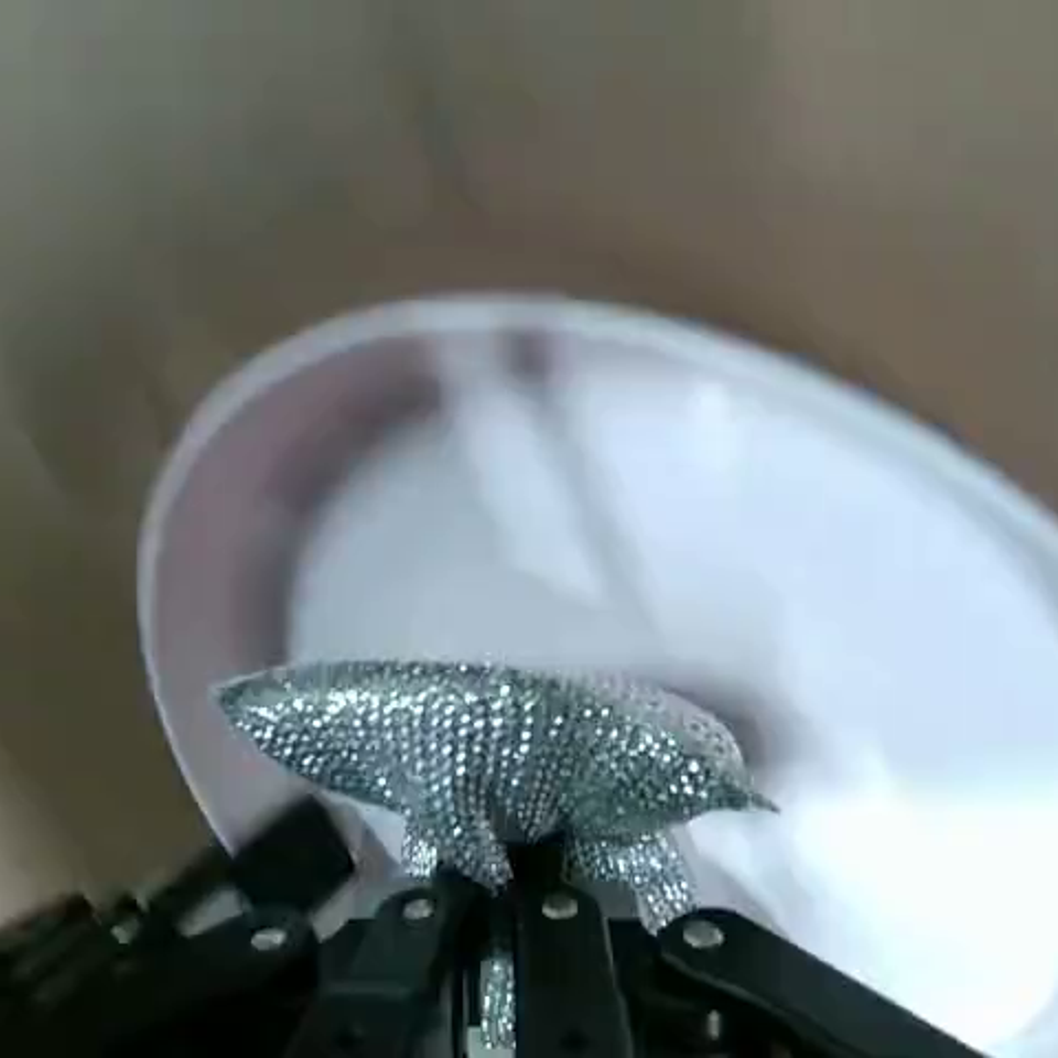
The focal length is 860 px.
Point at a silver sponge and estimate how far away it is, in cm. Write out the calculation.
Pixel: (483, 743)
Endpoints: (221, 706), (696, 817)
Span in the image = √((696 − 221)² + (817 − 706)²) = 488 px
Physical span ≈ 7.4 cm
Depth = focal length × physical span ÷ span in the image = 860 × 7.4 ÷ 488 = 13.0 cm
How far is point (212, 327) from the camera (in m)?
0.150
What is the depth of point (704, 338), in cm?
11.0
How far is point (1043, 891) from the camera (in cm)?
12.8
